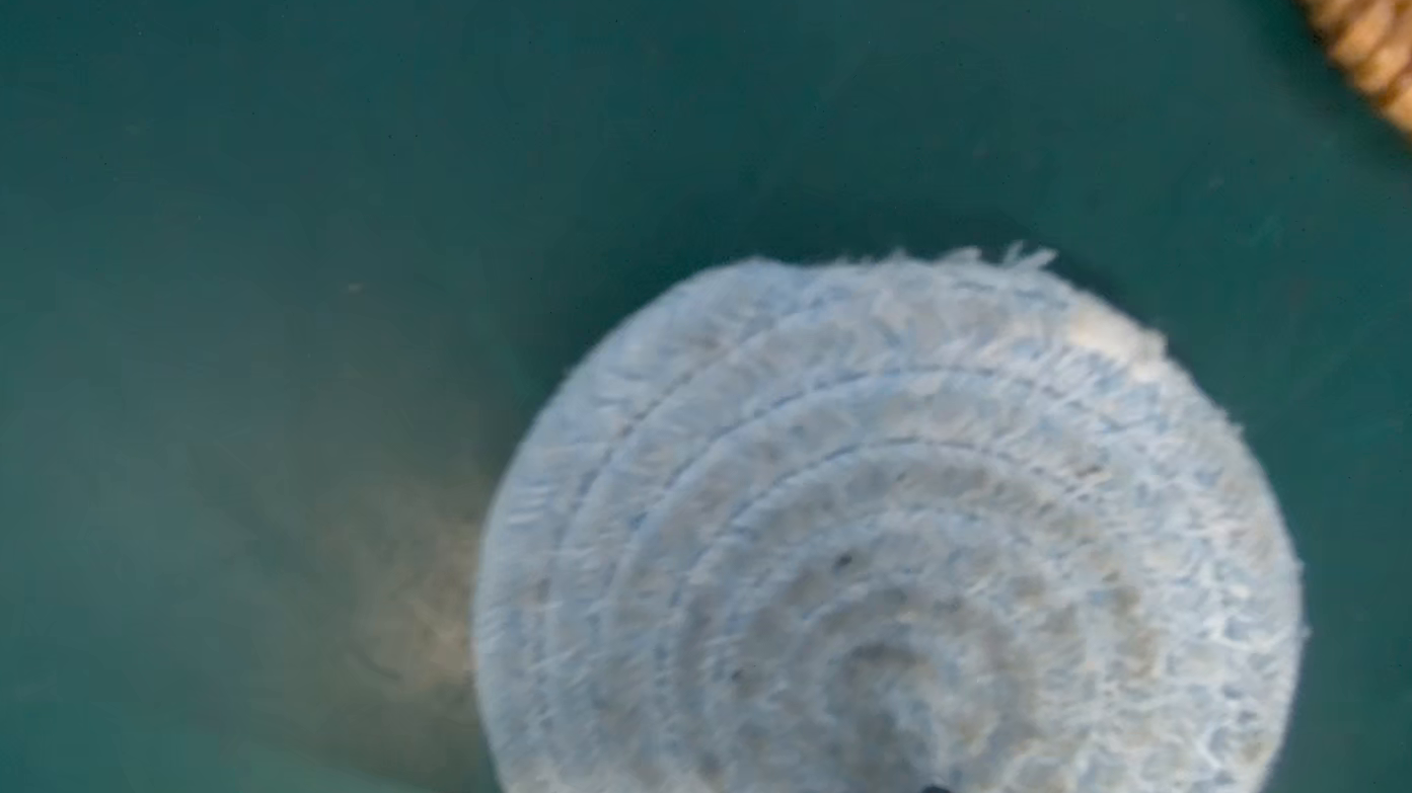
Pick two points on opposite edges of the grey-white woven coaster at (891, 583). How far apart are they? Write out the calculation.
Physical span ≈ 10.8 cm
Edges: (475, 636), (1301, 595)
Apparent span = √((1301 − 475)² + (636 − 595)²) = 827 px
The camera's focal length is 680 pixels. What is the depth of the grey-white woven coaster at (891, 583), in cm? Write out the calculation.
Distance = focal length × physical span / apparent span = 680 × 10.8 / 827 = 8.9 cm
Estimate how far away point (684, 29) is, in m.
0.076
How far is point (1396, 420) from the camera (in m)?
0.084
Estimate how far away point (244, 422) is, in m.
0.088
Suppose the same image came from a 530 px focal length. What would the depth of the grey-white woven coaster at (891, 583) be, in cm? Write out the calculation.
Distance = focal length × physical span / apparent span = 530 × 10.8 / 827 = 6.9 cm
